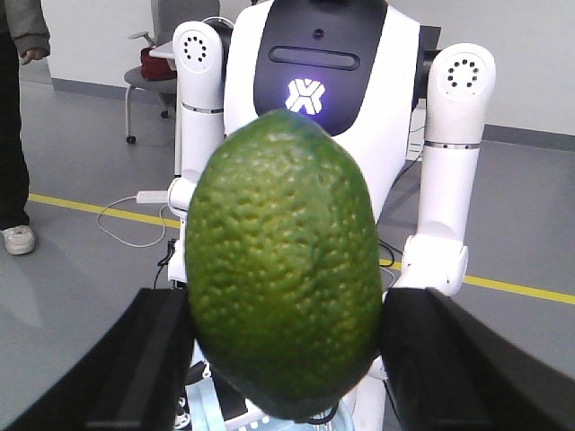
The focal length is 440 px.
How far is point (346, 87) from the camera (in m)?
0.639
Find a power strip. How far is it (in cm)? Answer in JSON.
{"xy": [146, 197], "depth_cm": 248.3}
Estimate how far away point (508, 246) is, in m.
2.291
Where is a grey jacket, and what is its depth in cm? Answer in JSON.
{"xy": [22, 21], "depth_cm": 153.9}
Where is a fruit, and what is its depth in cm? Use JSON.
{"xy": [282, 259], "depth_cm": 10.4}
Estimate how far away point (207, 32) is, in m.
0.740
